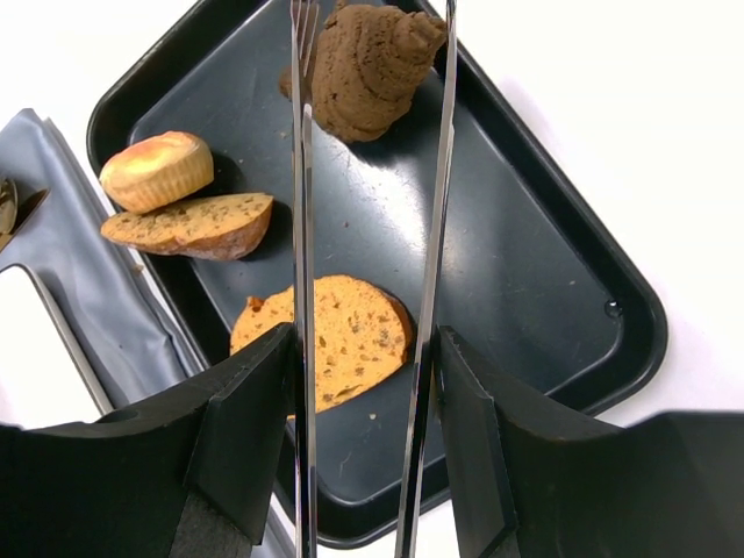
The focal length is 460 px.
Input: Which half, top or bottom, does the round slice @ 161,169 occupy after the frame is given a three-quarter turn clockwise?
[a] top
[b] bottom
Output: [b]
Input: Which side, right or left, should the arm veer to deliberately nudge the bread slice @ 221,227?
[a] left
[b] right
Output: [a]
